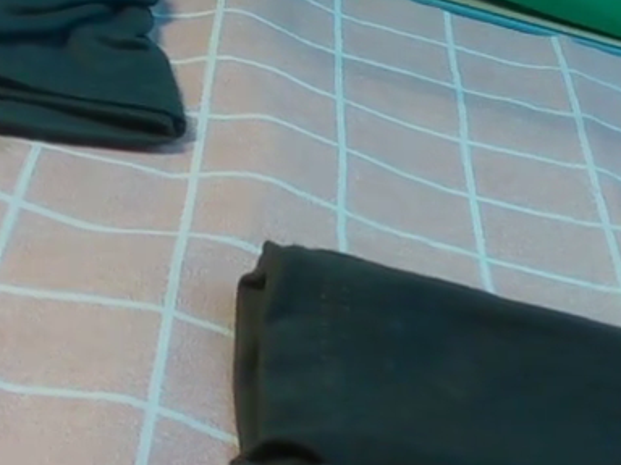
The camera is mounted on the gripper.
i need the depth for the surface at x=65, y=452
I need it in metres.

about 0.331 m

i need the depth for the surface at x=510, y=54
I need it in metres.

about 0.617 m

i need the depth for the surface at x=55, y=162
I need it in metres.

about 0.437 m

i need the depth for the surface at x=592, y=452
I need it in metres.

about 0.372 m

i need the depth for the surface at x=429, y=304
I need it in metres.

about 0.398 m

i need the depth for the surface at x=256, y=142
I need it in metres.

about 0.481 m

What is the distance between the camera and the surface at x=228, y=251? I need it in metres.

about 0.421 m

